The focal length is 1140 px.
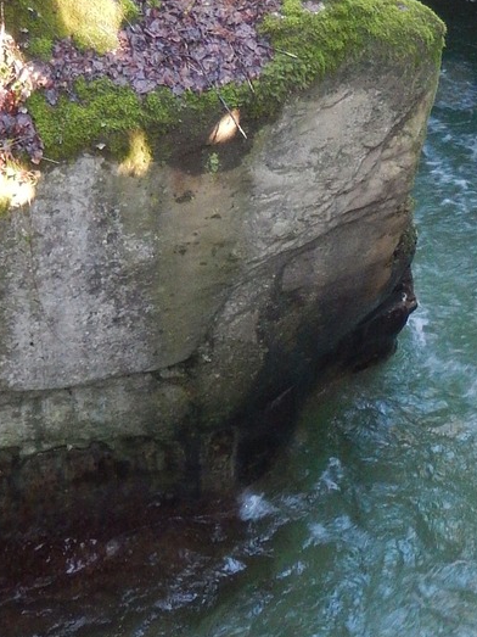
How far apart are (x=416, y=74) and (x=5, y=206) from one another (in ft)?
9.05

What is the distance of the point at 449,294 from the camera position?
10.4 metres

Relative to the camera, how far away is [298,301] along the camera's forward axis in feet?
25.6

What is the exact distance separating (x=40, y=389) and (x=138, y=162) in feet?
5.05

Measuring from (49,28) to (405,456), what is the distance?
436cm

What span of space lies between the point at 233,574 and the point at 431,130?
6.23m

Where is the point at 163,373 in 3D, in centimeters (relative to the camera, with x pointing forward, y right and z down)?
(748, -47, 33)

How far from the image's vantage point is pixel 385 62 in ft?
23.2

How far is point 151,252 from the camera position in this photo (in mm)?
6861

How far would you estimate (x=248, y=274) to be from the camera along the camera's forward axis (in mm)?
7335

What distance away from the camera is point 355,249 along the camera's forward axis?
309 inches

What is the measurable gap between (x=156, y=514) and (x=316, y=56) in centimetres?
337

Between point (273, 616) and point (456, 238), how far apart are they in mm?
4555

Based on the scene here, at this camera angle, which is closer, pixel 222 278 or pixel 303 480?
pixel 222 278

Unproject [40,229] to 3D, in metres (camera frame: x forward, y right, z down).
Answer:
(6.47, -1.09, -0.50)

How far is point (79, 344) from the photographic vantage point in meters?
7.01

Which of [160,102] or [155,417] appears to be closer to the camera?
[160,102]

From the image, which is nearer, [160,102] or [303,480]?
[160,102]

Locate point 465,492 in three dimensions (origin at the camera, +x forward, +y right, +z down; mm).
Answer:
(8655, 1697, 1282)

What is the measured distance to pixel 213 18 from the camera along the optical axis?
6.96 m

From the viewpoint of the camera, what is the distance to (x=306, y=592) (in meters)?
8.07
